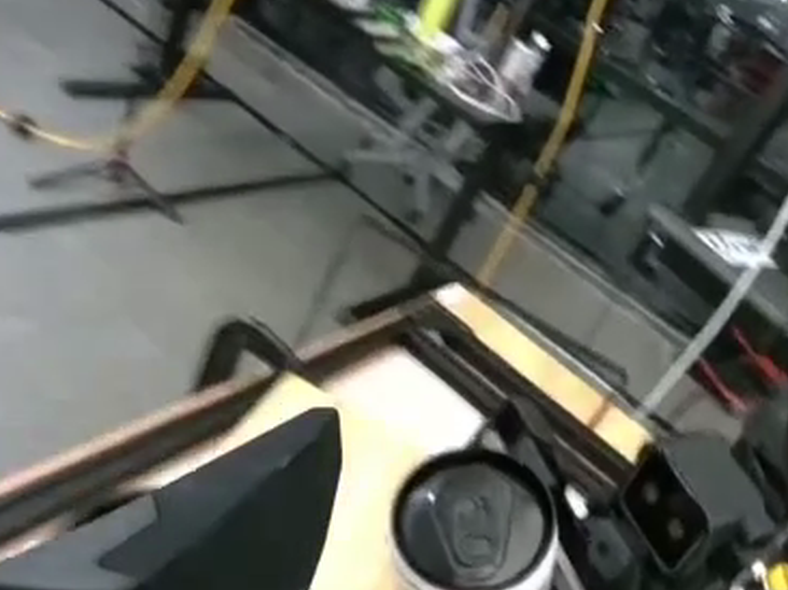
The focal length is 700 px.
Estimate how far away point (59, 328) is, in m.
1.576
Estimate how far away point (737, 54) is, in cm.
300.8
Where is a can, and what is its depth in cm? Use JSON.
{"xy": [476, 548], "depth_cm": 22.8}
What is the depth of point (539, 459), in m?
0.321
